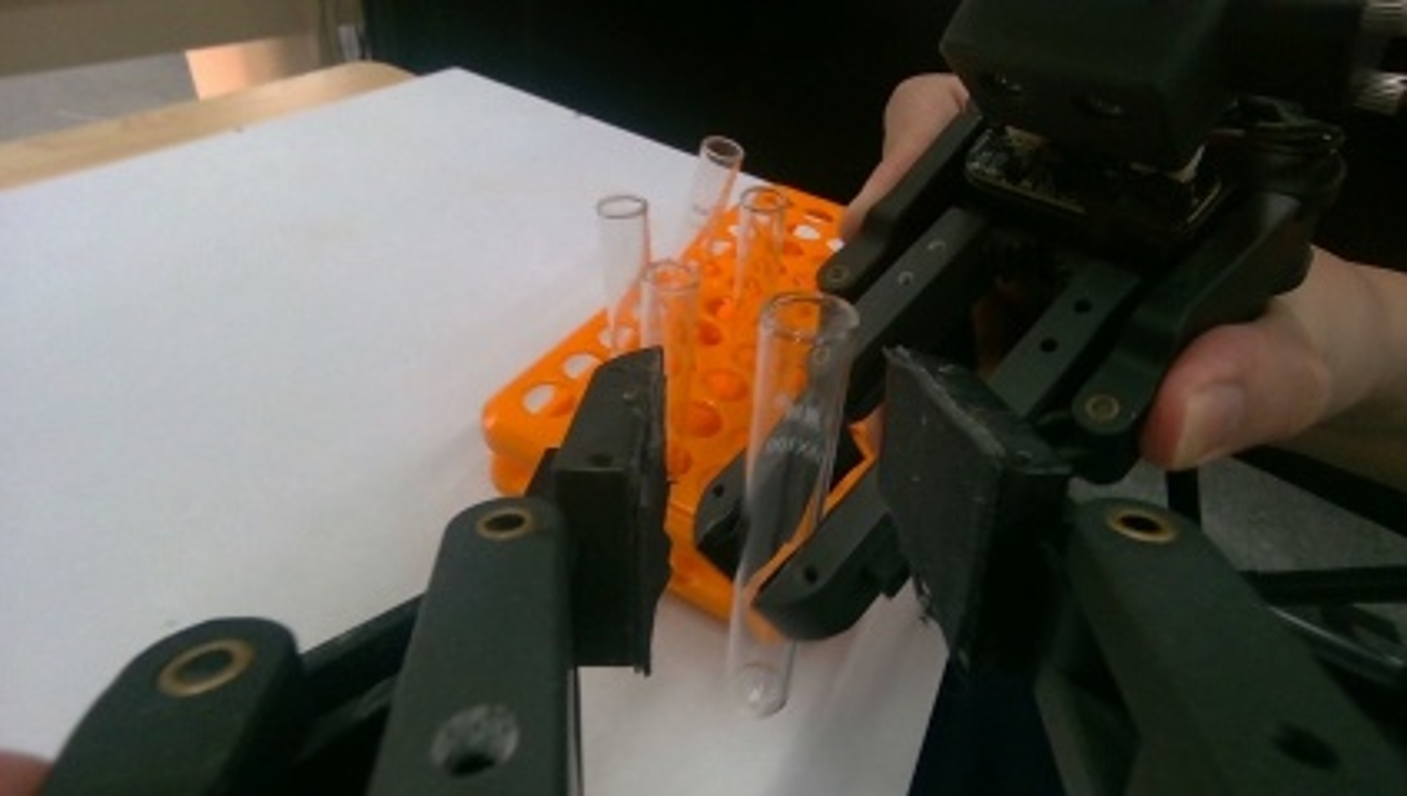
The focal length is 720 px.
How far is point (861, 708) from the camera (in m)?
0.228
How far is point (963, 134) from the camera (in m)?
0.162
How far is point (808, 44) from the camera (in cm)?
102.9
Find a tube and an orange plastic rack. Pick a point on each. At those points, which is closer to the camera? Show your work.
Tube: at (808, 323), depth ≈ 11.8 cm
Orange plastic rack: at (529, 406), depth ≈ 24.4 cm
Depths: 11.8 < 24.4
Answer: tube
